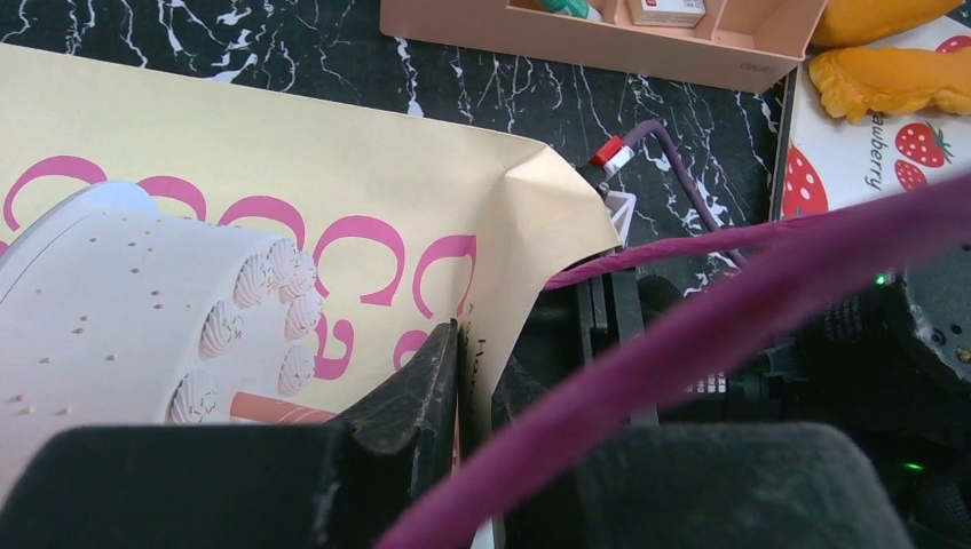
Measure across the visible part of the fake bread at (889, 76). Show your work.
Physical span ≈ 5.7 cm
Endpoints: (889, 48), (889, 114)
Span in the image = 114 - 48 = 66 px
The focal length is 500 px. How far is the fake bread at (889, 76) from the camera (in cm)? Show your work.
Distance from the camera = focal length * physical span / span in the image = 500 * 5.7 / 66 = 43.2 cm
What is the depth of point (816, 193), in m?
0.40
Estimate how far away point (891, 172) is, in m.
0.42
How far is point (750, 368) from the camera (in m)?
0.19
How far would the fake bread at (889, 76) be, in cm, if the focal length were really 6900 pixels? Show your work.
Distance from the camera = focal length * physical span / span in the image = 6900 * 5.7 / 66 = 595.9 cm
